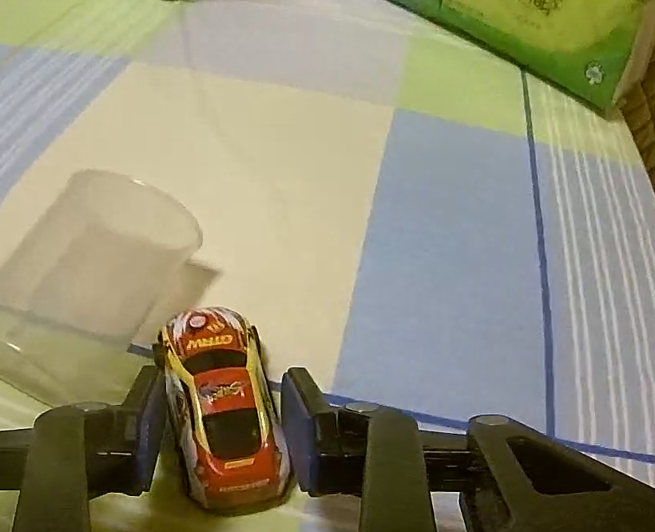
(1) What's the distance from my viewpoint to the point at (537,531)? A rough figure will do.
Solution: ~6 cm
(2) Distance of the point at (642,471) relative to the point at (136,64)? A rough figure will do.
Solution: ~31 cm
(3) I'd like to know which is nearer the camera: the point at (642,471) or the point at (532,210).
Solution: the point at (642,471)
(4) Which would the camera see as farther away: the point at (125,216) or the point at (136,64)?
Solution: the point at (136,64)
(5) Estimate depth: the point at (654,297). A rough figure will do.
Solution: ~24 cm
(6) how far is it the point at (148,115) to the point at (532,210)
A rough figure will do.
Solution: ~18 cm
(7) What's the camera's distance to the point at (148,115)? A rough figure will do.
Solution: ~27 cm
